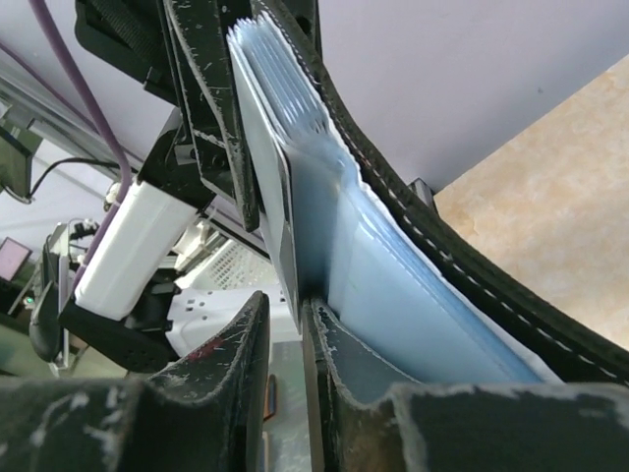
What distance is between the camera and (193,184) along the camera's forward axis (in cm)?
31.9

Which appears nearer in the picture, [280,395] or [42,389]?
[42,389]

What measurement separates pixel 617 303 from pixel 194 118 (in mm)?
400

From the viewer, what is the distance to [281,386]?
0.69m

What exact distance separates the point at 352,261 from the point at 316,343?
0.84 inches

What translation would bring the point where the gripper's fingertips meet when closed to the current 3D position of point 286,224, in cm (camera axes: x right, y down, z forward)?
(0.3, -2.4, -3.9)

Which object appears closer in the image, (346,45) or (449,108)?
(346,45)

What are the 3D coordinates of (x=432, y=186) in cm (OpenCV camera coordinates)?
(20.0, -8.4, 73.1)

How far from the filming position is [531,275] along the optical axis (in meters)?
0.47

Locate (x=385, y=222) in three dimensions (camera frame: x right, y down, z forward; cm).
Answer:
(1.3, -0.2, 8.0)

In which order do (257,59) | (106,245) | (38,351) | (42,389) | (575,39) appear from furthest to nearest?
(575,39) → (38,351) → (106,245) → (257,59) → (42,389)

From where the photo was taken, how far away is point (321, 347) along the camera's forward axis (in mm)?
93

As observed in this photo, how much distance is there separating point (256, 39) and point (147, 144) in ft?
2.03

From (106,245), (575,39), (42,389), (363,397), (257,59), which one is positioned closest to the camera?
(42,389)

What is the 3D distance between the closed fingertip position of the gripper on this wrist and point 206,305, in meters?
0.32

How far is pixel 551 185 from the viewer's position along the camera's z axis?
511 mm

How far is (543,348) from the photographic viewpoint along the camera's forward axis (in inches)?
2.62

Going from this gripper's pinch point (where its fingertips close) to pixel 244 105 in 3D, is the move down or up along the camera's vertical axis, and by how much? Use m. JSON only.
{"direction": "up", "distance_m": 0.059}

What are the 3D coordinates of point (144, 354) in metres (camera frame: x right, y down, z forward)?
(-0.177, 0.123, 0.434)

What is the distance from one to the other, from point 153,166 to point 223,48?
0.17m

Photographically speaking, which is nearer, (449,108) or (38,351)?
(38,351)

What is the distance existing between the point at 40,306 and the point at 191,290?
0.22 metres

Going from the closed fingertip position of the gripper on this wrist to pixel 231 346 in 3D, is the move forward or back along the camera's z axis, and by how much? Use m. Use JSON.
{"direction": "back", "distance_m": 0.057}

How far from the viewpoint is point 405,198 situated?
7.8cm

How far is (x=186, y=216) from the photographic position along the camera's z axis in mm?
346

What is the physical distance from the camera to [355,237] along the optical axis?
8.8 centimetres

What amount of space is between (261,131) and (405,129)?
1.948ft
